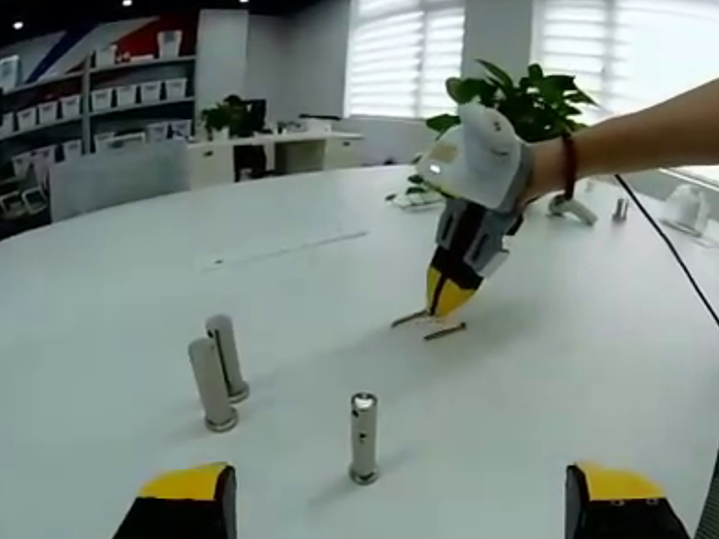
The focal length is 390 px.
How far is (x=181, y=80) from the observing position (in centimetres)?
423.9

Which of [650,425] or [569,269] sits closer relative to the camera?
[650,425]

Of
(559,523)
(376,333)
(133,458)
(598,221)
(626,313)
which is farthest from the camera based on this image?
(598,221)

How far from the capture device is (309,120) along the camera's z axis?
12.083ft

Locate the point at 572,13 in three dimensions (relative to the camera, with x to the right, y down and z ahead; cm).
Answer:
(134.7, -174.4, 188.3)

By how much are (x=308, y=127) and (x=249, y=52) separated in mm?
2173

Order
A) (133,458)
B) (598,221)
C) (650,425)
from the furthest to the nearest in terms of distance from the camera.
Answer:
(598,221), (650,425), (133,458)

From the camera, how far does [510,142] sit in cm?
25.7

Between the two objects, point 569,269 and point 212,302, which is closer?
point 212,302

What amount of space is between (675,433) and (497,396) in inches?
6.45

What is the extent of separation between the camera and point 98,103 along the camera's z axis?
369.7cm

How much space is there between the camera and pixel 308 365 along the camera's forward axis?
0.318 m

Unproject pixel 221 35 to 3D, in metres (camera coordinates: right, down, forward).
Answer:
(-1.929, -3.196, 4.387)

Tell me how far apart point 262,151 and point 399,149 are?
4.985 feet

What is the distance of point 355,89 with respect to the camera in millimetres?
3997

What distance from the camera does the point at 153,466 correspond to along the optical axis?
8.13 inches

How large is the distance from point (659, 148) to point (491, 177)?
0.487ft

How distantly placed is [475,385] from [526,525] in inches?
5.23

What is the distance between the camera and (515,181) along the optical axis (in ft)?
0.932

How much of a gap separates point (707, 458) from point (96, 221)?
110.2cm

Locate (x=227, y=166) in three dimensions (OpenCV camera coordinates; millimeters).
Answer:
(-1011, -789, 2777)

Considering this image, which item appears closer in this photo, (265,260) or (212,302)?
(212,302)

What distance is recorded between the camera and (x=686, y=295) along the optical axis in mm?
471
